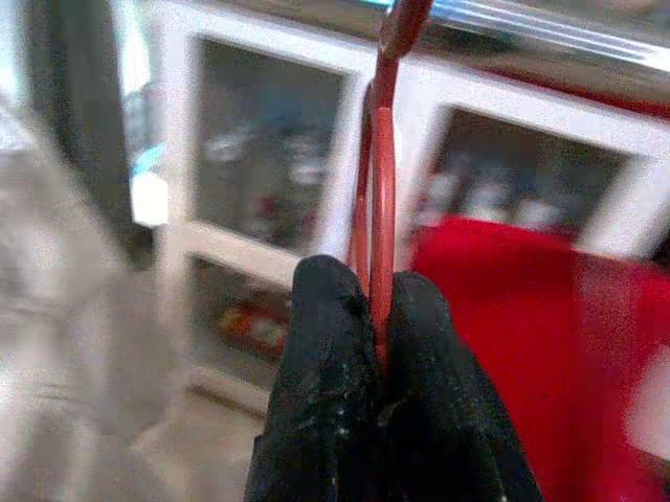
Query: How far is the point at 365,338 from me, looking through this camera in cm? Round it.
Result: 7
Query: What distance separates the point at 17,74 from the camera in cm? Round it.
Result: 88
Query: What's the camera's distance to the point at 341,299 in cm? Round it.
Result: 7
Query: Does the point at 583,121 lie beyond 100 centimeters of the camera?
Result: No
